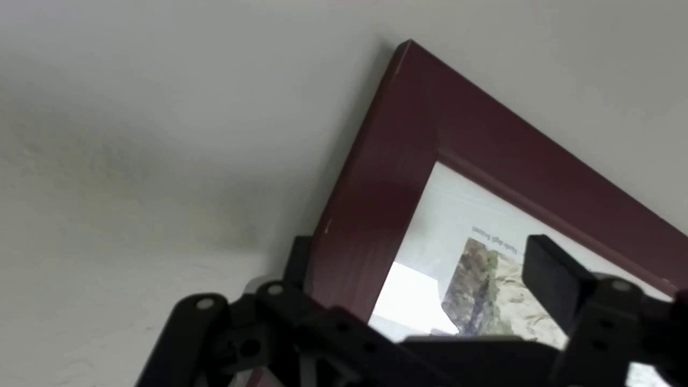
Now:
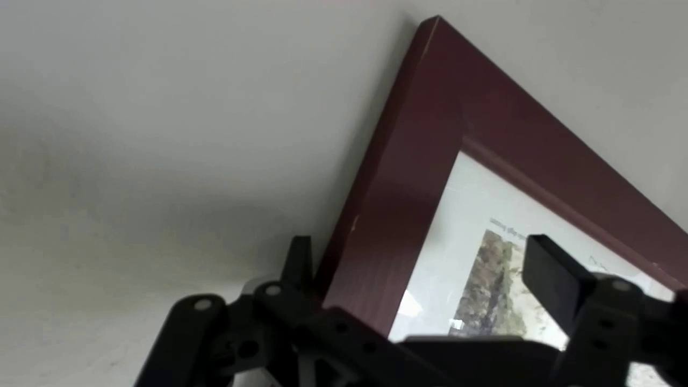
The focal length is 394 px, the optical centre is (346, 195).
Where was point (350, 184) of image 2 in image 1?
[330, 188]
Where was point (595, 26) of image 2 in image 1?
[584, 44]
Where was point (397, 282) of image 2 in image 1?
[372, 280]
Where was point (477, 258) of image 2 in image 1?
[459, 265]
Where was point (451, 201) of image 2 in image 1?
[430, 207]
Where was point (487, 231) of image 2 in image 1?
[469, 239]
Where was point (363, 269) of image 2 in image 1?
[338, 265]
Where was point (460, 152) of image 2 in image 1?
[437, 162]
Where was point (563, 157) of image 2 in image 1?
[549, 169]
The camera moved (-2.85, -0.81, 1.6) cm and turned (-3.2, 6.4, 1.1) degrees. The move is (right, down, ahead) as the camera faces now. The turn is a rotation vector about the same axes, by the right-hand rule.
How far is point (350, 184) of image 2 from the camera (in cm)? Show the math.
Same point in image 1: (330, 188)
Lens distortion: small
Corrected for the turn = (330, 188) rotated by (3.2, -6.4, -1.1) degrees = (285, 166)
Shift in x = 285 − 350 = -65 px
Pixels from centre = 285 − 346 = -61 px
Depth = (focal length × move right − pixels from centre × move ahead) ÷ shift = (394 × (-2.85) − (-61) × 1.6) ÷ (-65) = (-1122.9 − (-97.6)) ÷ (-65) = -1025.3 ÷ (-65) = 15.8 cm
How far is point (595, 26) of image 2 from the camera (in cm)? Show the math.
Same point in image 1: (584, 44)
Lens distortion: small
Corrected for the turn = (584, 44) rotated by (3.2, -6.4, -1.1) degrees = (529, 24)
Shift in x = 529 − 595 = -66 px
Pixels from centre = 529 − 346 = 183 px
Depth = (focal length × move right − pixels from centre × move ahead) ÷ shift = (394 × (-2.85) − 183 × 1.6) ÷ (-66) = (-1122.9 − 292.8) ÷ (-66) = -1415.7 ÷ (-66) = 21.4 cm
